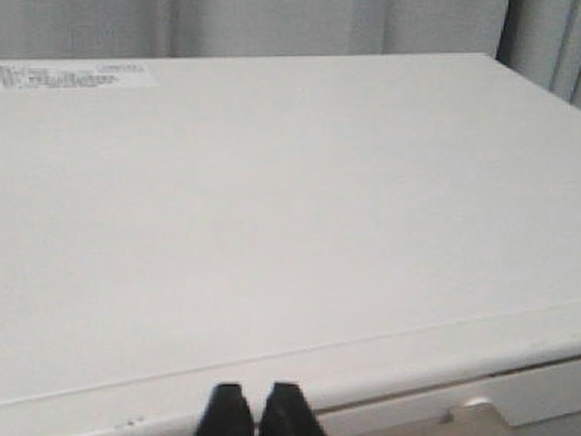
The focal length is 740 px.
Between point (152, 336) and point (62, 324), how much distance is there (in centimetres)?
2.1

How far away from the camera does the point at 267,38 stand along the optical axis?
424 millimetres

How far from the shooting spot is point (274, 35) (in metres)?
0.423

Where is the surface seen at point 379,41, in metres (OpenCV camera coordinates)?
(0.052, -0.104, 0.446)

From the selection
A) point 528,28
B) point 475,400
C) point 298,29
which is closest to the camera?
point 475,400

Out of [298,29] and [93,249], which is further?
[298,29]

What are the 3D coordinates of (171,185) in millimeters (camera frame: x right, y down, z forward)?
(-37, -10, 230)

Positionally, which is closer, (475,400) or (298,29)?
(475,400)

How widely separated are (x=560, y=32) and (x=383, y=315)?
38.8 centimetres

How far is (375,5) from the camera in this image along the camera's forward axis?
42.3 centimetres

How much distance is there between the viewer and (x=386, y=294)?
0.195 metres

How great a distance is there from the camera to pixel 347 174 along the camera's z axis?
0.817 ft

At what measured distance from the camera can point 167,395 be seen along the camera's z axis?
15.5 centimetres

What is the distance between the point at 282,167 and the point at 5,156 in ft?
0.291

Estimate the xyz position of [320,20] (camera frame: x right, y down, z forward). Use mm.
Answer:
(16, -110, 418)

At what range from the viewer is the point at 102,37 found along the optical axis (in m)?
0.381

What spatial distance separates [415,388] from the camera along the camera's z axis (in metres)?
0.173

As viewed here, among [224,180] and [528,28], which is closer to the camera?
[224,180]

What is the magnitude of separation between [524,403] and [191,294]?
0.089 meters

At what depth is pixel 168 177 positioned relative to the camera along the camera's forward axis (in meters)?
0.234

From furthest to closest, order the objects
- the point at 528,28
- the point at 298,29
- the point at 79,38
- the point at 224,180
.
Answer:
the point at 528,28
the point at 298,29
the point at 79,38
the point at 224,180

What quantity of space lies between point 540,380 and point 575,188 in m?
0.093

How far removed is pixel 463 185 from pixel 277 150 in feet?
0.210
